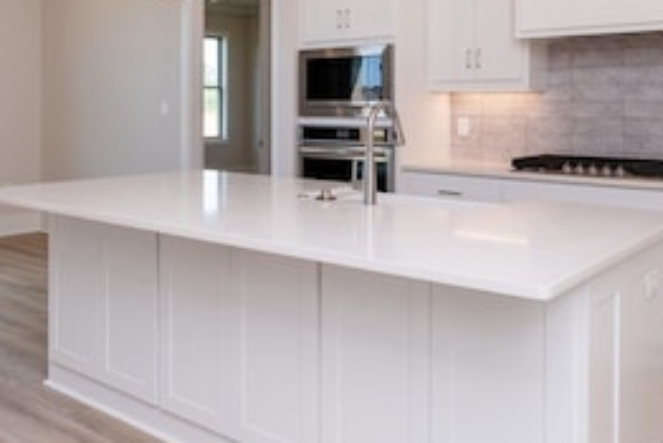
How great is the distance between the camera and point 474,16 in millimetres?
4191

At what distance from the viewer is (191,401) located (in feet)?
8.89

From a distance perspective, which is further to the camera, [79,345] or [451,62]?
[451,62]

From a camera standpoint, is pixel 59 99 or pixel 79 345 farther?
pixel 59 99

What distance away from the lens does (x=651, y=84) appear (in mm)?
3975

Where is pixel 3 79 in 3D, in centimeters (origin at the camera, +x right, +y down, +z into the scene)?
(-304, -132, 654)

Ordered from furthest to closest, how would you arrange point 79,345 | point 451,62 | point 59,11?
point 59,11 > point 451,62 > point 79,345

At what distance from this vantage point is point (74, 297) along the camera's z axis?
3152 mm

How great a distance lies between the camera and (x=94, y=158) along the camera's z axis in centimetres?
637

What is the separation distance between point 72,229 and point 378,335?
159 cm

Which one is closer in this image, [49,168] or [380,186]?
[380,186]

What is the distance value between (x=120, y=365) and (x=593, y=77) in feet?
9.63

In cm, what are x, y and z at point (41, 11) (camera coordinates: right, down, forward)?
(-277, -201, 667)

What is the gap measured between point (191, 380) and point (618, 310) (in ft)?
4.84

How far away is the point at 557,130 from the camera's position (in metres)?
4.31

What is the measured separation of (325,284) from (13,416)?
1570 millimetres

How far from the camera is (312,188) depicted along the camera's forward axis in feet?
9.95

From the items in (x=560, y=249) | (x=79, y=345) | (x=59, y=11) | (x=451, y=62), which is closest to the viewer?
(x=560, y=249)

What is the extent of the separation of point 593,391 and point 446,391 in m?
0.37

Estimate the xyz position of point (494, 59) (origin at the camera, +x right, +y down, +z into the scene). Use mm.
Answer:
(925, -938, 4161)

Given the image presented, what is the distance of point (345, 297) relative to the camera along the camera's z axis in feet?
7.23

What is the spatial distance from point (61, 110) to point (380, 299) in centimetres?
536

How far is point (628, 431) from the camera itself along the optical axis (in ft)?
6.92
